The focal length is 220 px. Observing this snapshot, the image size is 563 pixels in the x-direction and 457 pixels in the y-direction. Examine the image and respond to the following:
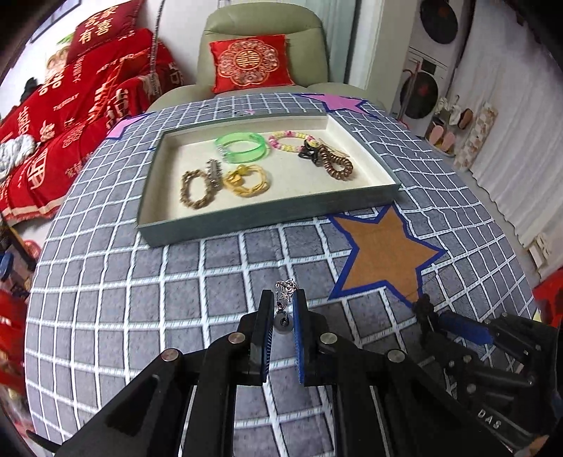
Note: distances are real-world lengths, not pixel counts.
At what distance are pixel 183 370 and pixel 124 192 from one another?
0.941ft

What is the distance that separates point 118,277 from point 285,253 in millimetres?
174

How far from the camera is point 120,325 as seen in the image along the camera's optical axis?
145 millimetres

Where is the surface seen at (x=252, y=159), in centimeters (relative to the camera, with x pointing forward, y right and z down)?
(27.7, -4.3, -10.9)

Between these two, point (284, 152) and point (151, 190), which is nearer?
point (151, 190)

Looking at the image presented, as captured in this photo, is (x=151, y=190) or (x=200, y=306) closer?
(x=200, y=306)

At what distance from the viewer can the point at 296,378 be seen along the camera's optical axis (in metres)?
0.138

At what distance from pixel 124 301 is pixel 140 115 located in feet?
1.832

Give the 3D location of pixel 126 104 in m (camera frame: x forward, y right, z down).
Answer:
(0.626, -0.699, -0.603)

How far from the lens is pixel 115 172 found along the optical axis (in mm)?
271

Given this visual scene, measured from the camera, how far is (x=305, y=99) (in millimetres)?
482

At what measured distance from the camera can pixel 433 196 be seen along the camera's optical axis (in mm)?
280

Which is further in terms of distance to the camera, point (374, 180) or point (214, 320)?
point (374, 180)

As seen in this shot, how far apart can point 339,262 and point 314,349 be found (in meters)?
0.133

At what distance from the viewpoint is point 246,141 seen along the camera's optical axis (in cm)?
31.6

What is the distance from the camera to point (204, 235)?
203mm

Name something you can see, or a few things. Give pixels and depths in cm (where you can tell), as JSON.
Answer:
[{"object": "red cushion", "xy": [252, 63], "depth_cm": 81.2}, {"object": "bronze chain bracelet", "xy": [195, 190]}, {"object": "pink-yellow bead bracelet", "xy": [290, 140]}, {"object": "small silver earring", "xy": [285, 291], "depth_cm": 13.3}, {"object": "yellow bracelet", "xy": [248, 181]}, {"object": "brown coil hair tie", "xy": [337, 163]}]

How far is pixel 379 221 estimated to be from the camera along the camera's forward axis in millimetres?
236
